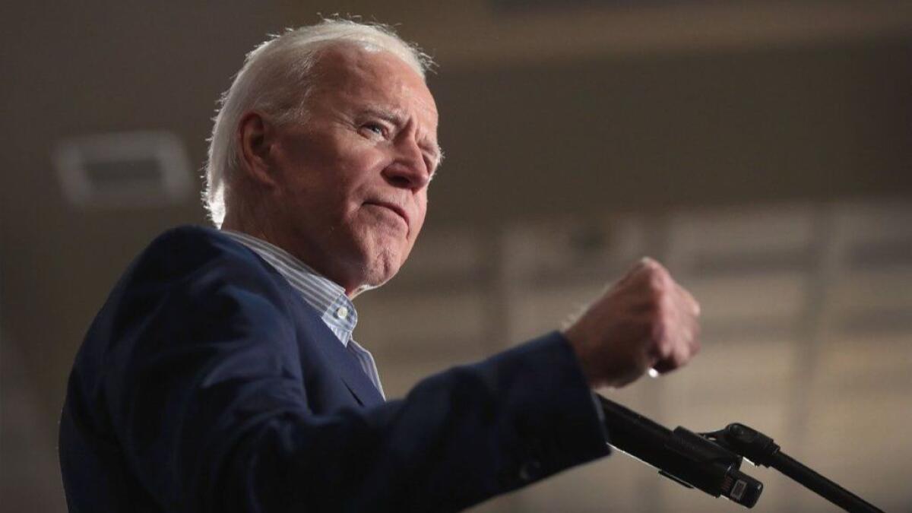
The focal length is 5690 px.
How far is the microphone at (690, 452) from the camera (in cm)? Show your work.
Edge pixels: (602, 413), (761, 493)
Physical size across the view ≈ 15.4 cm
Size in pixels = √((761 - 602)² + (493 - 413)²) = 178 px
Distance from the camera = focal length × physical size / size in pixels = 5690 × 15.4 / 178 = 492.3 cm
